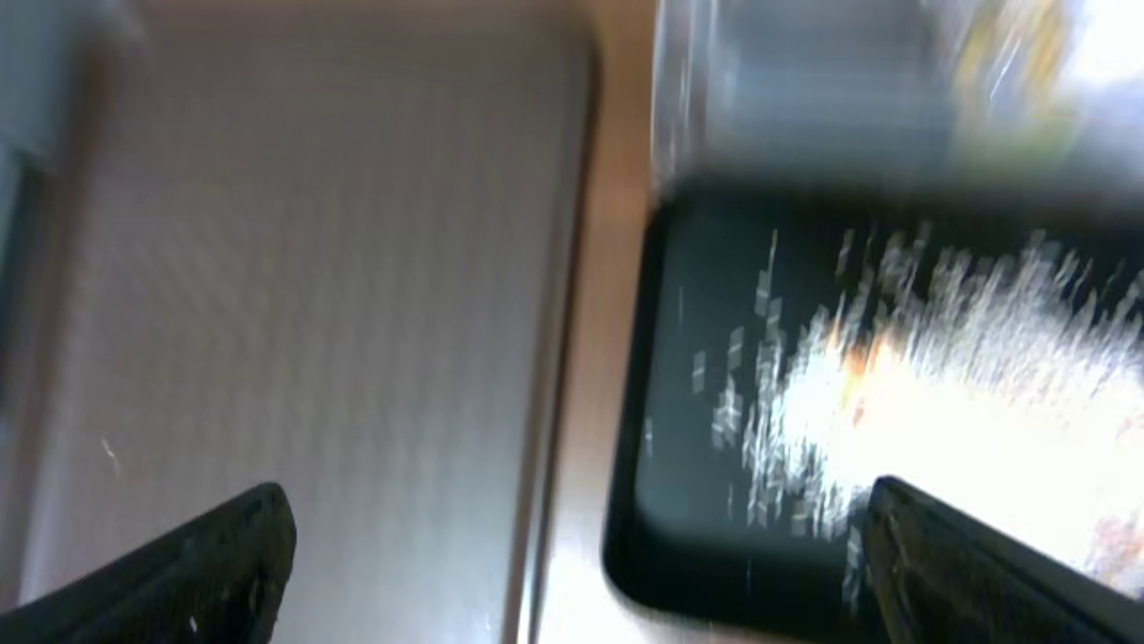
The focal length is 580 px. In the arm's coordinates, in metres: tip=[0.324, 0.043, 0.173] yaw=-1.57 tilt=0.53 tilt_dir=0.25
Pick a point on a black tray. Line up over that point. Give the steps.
Black tray: pixel (705, 566)
Where the gripper would land: (624, 426)
Gap right in the image ≈ 0.037 m
Gap up in the image ≈ -0.064 m
Image right, in the arm's axes = (cos(yaw), sin(yaw)) = (cos(-1.57), sin(-1.57)) = (0.001, -1.000)
Image up, in the arm's axes = (-sin(yaw), cos(yaw)) = (1.000, 0.001)
Move = gap right × image right + gap up × image up = 0.037 × (0.001, -1.000) + (-0.064) × (1.000, 0.001) = (-0.064, -0.037) m
Goal = tip + move = (0.324, 0.043) + (-0.064, -0.037) = (0.260, 0.006) m
Length of the move = √((-0.064)² + (-0.037)²) = 0.074 m
Lined up before the move (within 0.02 m)? 0.074 ≥ 0.02, so no
